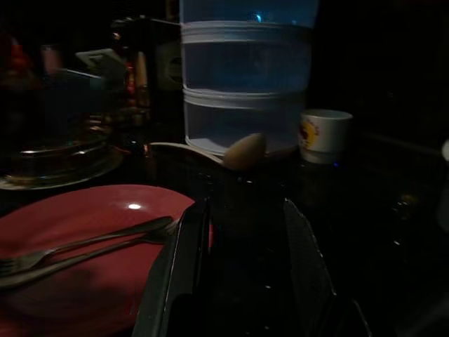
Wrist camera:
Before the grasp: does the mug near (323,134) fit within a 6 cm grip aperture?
no
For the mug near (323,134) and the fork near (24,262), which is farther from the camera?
mug
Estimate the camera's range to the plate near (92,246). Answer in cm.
28.1
